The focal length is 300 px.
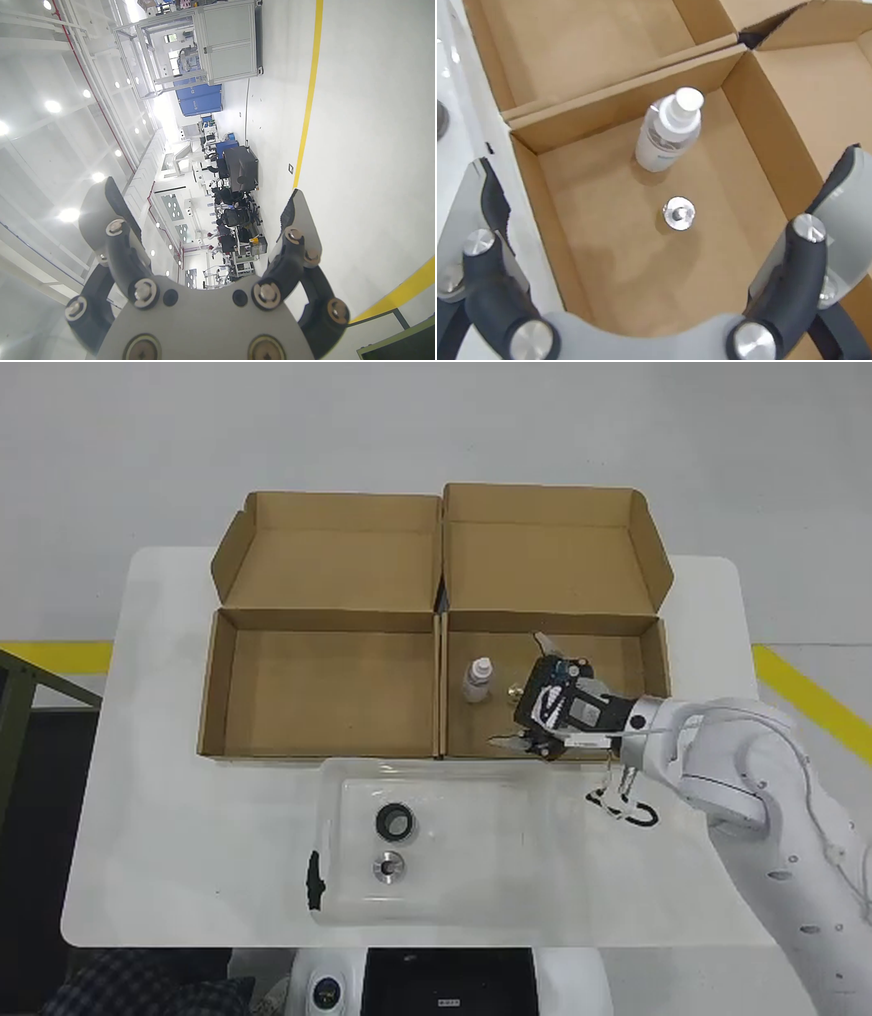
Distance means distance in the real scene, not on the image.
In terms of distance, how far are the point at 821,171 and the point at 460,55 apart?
0.289 meters

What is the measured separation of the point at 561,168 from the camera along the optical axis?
0.932 feet

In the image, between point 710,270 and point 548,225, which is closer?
point 548,225

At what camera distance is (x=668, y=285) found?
0.281m

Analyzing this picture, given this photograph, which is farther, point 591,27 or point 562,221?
point 591,27

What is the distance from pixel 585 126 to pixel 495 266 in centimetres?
20.1

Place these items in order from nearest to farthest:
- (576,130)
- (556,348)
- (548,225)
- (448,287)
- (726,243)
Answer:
(556,348) → (448,287) → (548,225) → (576,130) → (726,243)

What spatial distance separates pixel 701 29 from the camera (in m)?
0.294

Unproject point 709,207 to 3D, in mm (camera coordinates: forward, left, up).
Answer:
(294, -50, -27)

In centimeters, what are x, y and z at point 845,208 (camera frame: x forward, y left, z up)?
(8.6, -5.5, -0.9)

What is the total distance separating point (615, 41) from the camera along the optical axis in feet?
1.001

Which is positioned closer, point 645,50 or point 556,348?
point 556,348

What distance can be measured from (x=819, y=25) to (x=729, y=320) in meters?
0.301

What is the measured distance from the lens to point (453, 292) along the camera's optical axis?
0.275ft

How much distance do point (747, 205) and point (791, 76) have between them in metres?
0.130

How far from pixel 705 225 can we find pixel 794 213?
8.7 cm

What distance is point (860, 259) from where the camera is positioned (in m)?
0.084

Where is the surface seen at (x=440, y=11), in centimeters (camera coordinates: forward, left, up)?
(19.6, 15.7, 12.1)

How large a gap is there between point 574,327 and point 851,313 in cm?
29.3

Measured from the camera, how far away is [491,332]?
6.9cm

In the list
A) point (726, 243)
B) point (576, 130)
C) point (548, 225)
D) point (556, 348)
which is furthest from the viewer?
point (726, 243)

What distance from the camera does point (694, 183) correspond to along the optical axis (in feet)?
0.972

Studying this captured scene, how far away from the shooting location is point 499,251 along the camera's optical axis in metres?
0.084
